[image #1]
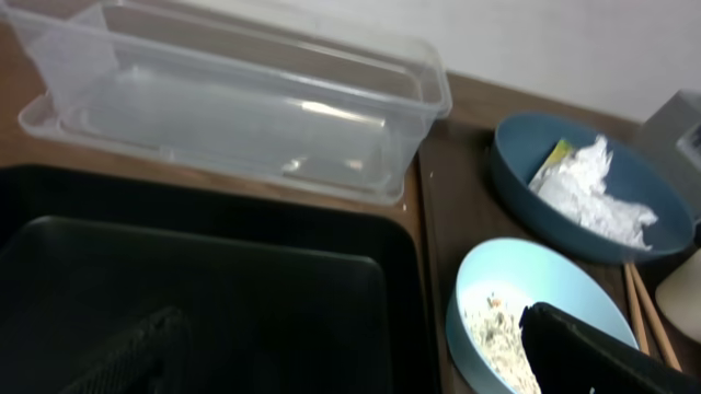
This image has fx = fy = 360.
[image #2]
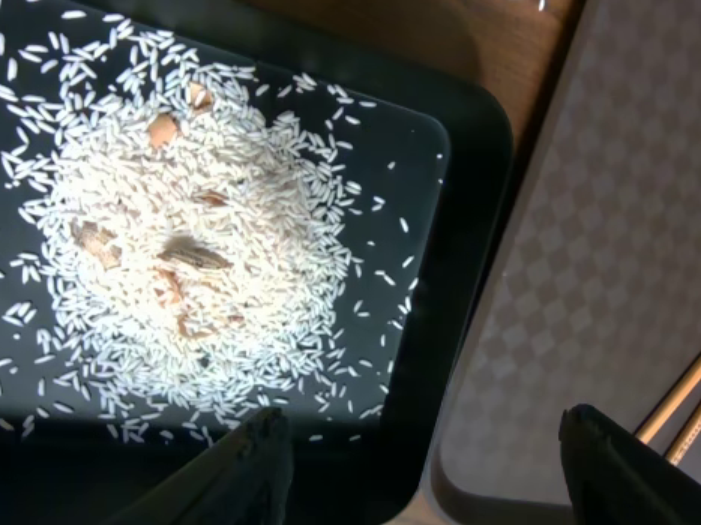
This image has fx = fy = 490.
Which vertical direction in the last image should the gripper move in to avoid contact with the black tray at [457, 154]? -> down
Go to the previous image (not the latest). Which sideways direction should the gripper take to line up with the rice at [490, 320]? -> right
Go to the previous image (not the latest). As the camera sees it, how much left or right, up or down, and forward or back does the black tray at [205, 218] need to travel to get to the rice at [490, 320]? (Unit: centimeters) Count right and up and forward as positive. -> 20, -7, 0
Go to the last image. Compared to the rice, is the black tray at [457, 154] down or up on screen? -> up
